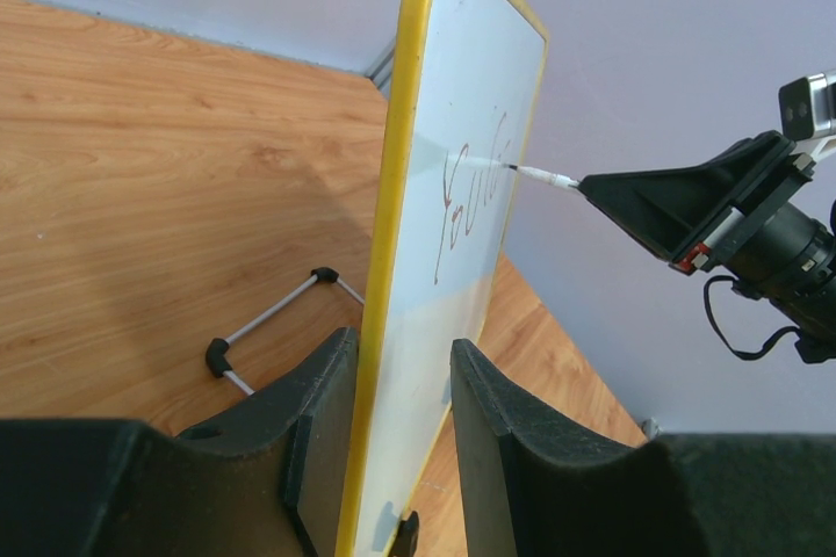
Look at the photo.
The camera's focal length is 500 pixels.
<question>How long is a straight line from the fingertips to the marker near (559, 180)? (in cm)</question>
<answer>25.8</answer>
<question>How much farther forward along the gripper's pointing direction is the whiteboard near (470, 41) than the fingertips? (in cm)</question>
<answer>7.3</answer>
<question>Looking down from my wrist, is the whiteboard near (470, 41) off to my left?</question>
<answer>No.</answer>
